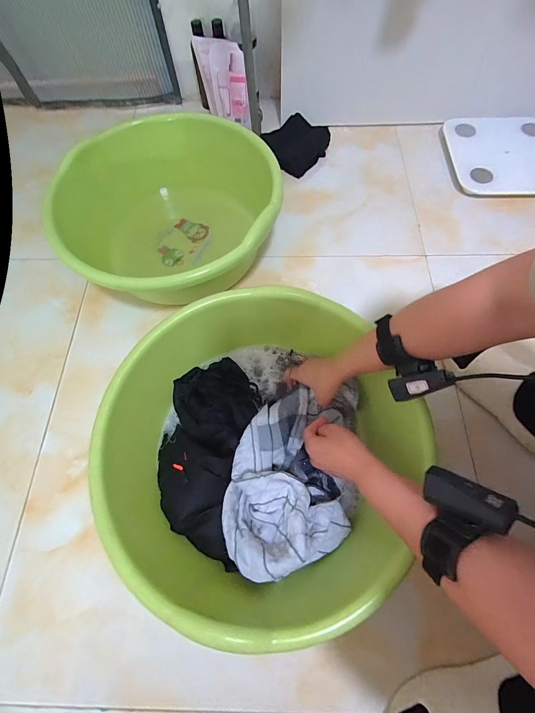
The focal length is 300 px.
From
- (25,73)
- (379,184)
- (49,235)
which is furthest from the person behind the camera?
(25,73)

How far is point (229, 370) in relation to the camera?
553 millimetres

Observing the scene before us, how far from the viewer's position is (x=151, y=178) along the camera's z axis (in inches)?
27.41

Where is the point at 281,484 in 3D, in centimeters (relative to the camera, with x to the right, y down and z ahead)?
(2.0, 18.9, 43.5)

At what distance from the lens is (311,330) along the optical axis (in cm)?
51.0

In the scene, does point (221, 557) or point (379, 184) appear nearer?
point (221, 557)

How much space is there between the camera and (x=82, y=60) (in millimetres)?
861

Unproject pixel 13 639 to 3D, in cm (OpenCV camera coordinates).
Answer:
(-38.9, 43.4, 45.3)

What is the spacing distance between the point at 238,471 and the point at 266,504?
0.209 ft

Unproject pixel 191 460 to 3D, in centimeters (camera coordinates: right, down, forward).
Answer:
(-11.9, 16.4, 46.7)

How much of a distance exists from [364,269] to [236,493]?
0.54 metres

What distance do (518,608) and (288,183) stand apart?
878 millimetres

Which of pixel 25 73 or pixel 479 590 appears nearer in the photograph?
pixel 479 590

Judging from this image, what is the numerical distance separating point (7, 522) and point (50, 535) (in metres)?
0.08

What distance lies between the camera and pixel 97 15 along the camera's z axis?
0.75 m

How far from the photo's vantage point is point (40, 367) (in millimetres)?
612

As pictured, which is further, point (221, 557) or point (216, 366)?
point (216, 366)

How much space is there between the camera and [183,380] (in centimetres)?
54.8

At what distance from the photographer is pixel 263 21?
74.9 cm

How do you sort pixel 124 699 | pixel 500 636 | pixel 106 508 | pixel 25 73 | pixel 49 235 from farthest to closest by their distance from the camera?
pixel 25 73 > pixel 49 235 > pixel 124 699 > pixel 106 508 > pixel 500 636

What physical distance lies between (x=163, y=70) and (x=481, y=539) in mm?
1277

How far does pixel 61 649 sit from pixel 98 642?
0.06m

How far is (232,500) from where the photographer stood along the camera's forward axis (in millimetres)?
441
